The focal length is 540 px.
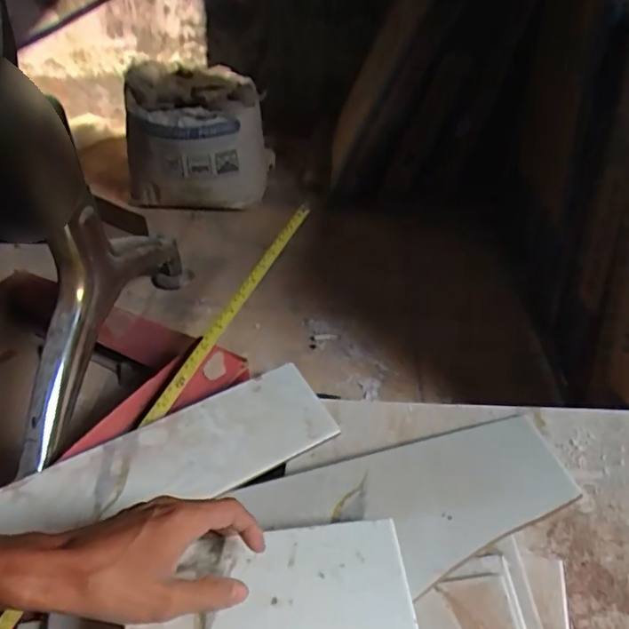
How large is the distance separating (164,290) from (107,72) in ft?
2.234

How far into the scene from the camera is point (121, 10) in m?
1.173

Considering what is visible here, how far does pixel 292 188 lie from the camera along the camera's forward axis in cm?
103.5

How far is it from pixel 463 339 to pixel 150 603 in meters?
0.510

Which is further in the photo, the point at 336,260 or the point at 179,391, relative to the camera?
the point at 336,260

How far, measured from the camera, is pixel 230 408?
539mm

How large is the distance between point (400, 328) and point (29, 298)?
0.516 metres

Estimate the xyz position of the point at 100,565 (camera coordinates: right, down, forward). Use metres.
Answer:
(-0.120, 0.141, 0.304)

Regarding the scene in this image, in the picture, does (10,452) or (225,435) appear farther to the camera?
(10,452)

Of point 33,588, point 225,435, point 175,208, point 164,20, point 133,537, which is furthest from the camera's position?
point 164,20

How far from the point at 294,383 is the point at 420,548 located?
0.208 metres

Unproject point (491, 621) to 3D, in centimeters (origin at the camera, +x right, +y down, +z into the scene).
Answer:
(12.9, 22.4, 39.6)

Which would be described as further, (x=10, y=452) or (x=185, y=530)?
(x=10, y=452)

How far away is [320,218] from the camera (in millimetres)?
929

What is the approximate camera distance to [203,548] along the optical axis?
0.406 metres

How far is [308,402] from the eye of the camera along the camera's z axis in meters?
0.550

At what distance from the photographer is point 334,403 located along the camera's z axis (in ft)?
1.829

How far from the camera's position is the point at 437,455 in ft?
1.604

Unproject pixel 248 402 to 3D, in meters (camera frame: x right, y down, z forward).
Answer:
(-0.067, 0.089, 0.548)

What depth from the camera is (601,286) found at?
0.592m

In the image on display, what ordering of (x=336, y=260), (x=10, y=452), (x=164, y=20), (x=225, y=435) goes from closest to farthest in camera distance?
(x=225, y=435), (x=10, y=452), (x=336, y=260), (x=164, y=20)

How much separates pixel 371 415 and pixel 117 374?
0.342m

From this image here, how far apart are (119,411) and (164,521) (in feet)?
0.813
